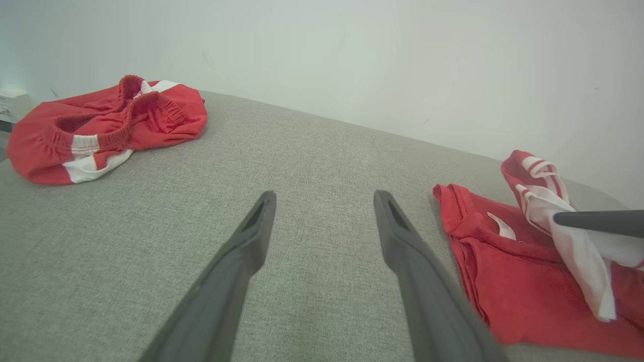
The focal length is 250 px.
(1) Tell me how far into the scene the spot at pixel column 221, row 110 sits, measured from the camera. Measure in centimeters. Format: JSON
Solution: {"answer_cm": 38.9}
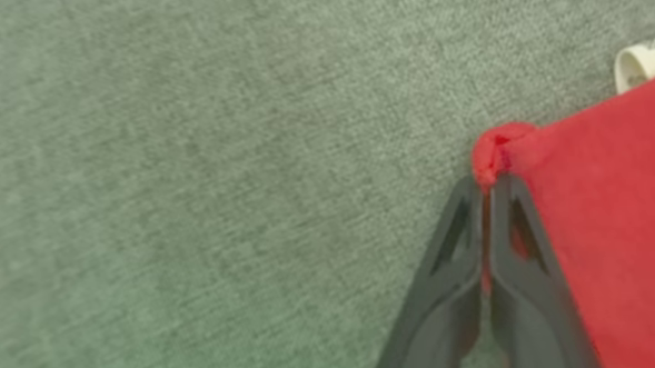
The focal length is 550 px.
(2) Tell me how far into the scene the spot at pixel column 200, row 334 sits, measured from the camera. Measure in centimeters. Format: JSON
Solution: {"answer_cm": 9.9}
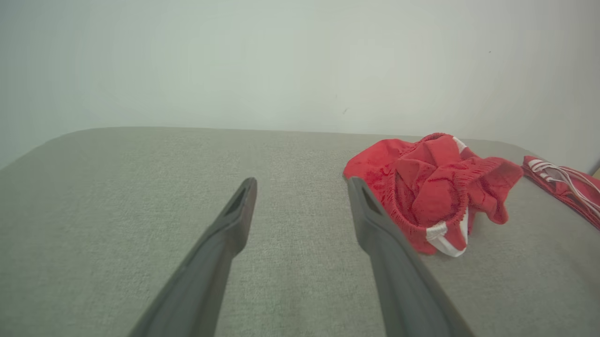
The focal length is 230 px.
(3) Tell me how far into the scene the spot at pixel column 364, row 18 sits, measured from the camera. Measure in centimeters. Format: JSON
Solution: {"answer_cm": 50.6}
